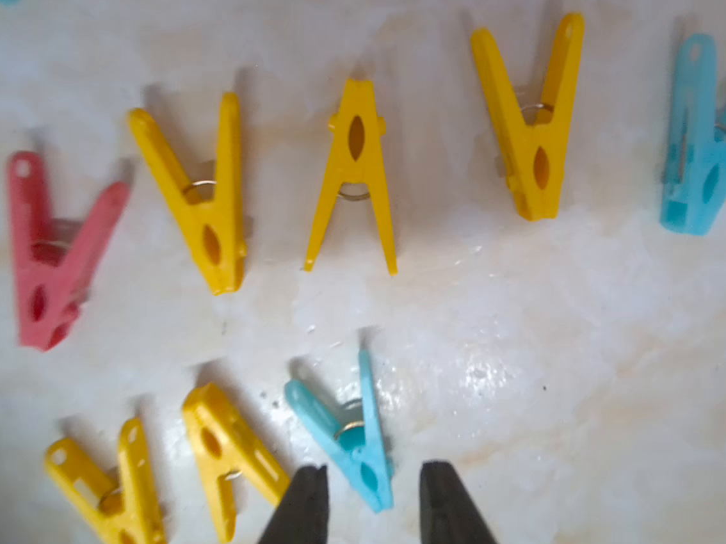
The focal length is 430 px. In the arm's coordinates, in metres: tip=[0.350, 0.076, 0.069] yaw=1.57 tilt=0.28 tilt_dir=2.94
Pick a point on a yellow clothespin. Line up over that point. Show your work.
Yellow clothespin: pixel (534, 144)
Going straight down, the gripper lands at: (360, 375)
Gap right in the picture: about 0.051 m
Gap up in the picture: about 0.074 m
Picture right, in the arm's axes = (cos(yaw), sin(yaw)) = (cos(1.57), sin(1.57)) = (0.001, 1.000)
Picture up, in the arm's axes = (-sin(yaw), cos(yaw)) = (-1.000, 0.001)
Move = gap right * picture right + gap up * picture up = 0.051 * (0.001, 1.000) + 0.074 * (-1.000, 0.001) = (-0.074, 0.051) m
New position = tip + move = (0.350, 0.076) + (-0.074, 0.051) = (0.276, 0.127) m
Distance to move = sqrt((-0.074)^2 + 0.051^2) = 0.090 m
Lined up before moving (within 0.02 m)? 0.090 >= 0.02, so no
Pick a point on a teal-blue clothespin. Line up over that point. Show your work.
Teal-blue clothespin: pixel (350, 443)
Going straight down, the gripper lands at: (360, 375)
Gap right in the picture: about -0.004 m
Gap up in the picture: about -0.022 m
Picture right, in the arm's axes = (cos(yaw), sin(yaw)) = (cos(1.57), sin(1.57)) = (0.001, 1.000)
Picture up, in the arm's axes = (-sin(yaw), cos(yaw)) = (-1.000, 0.001)
Move = gap right * picture right + gap up * picture up = -0.004 * (0.001, 1.000) + (-0.022) * (-1.000, 0.001) = (0.022, -0.004) m
New position = tip + move = (0.350, 0.076) + (0.022, -0.004) = (0.372, 0.072) m
Distance to move = sqrt(0.022^2 + (-0.004)^2) = 0.022 m
Lined up before moving (within 0.02 m)? 0.022 >= 0.02, so no
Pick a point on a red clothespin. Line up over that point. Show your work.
Red clothespin: pixel (56, 267)
Going straight down, the gripper lands at: (360, 375)
Gap right in the picture: about -0.093 m
Gap up in the picture: about 0.040 m
Picture right, in the arm's axes = (cos(yaw), sin(yaw)) = (cos(1.57), sin(1.57)) = (0.001, 1.000)
Picture up, in the arm's axes = (-sin(yaw), cos(yaw)) = (-1.000, 0.001)
Move = gap right * picture right + gap up * picture up = -0.093 * (0.001, 1.000) + 0.040 * (-1.000, 0.001) = (-0.040, -0.093) m
New position = tip + move = (0.350, 0.076) + (-0.040, -0.093) = (0.310, -0.017) m
Distance to move = sqrt((-0.040)^2 + (-0.093)^2) = 0.101 m
Lined up before moving (within 0.02 m)? 0.101 >= 0.02, so no
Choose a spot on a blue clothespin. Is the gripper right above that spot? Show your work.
Blue clothespin: pixel (709, 144)
Going straight down, the gripper lands at: (360, 375)
Gap right in the picture: about 0.107 m
Gap up in the picture: about 0.074 m
Picture right, in the arm's axes = (cos(yaw), sin(yaw)) = (cos(1.57), sin(1.57)) = (0.001, 1.000)
Picture up, in the arm's axes = (-sin(yaw), cos(yaw)) = (-1.000, 0.001)
Move = gap right * picture right + gap up * picture up = 0.107 * (0.001, 1.000) + 0.074 * (-1.000, 0.001) = (-0.074, 0.107) m
New position = tip + move = (0.350, 0.076) + (-0.074, 0.107) = (0.276, 0.183) m
Distance to move = sqrt((-0.074)^2 + 0.107^2) = 0.130 m
Lined up (within 0.02 m)? 0.130 >= 0.02, so no
